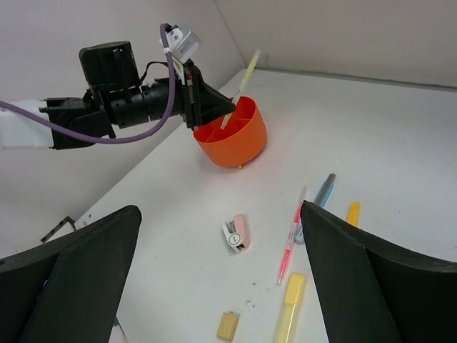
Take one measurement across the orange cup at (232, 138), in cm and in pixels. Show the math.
Physical size ≈ 13.8 cm
Edge pixels: (208, 156), (261, 117)
Apparent size = √((261 − 208)² + (156 − 117)²) = 66 px
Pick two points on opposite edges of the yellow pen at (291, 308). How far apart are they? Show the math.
Physical size ≈ 2.3 cm
Edge pixels: (282, 307), (299, 310)
Apparent size = √((299 − 282)² + (310 − 307)²) = 17 px
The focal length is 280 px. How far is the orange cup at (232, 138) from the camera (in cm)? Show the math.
Distance = focal length × physical size / apparent size = 280 × 13.8 / 66 = 58.5 cm
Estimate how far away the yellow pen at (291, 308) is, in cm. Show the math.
Distance = focal length × physical size / apparent size = 280 × 2.3 / 17 = 37.9 cm
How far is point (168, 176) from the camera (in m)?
0.710
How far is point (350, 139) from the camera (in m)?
0.537
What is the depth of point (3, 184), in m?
0.667
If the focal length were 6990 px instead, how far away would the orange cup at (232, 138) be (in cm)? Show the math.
Distance = focal length × physical size / apparent size = 6990 × 13.8 / 66 = 1461.5 cm
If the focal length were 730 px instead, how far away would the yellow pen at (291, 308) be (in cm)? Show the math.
Distance = focal length × physical size / apparent size = 730 × 2.3 / 17 = 98.8 cm
